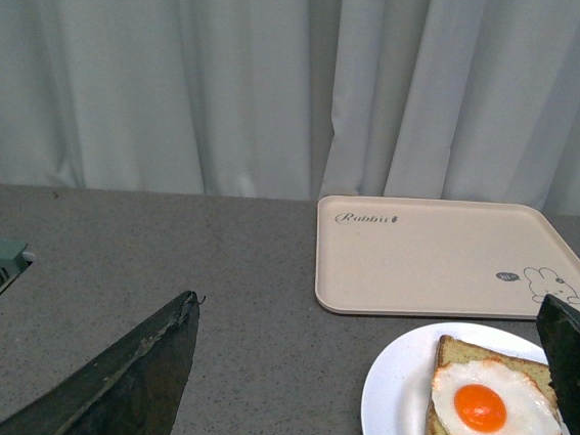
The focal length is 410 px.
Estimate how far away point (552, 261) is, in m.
0.598
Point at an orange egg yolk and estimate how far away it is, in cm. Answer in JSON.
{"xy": [481, 408], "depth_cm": 34.4}
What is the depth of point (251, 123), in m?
0.634
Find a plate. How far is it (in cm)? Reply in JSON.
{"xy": [396, 388], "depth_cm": 37.7}
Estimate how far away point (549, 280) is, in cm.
55.9
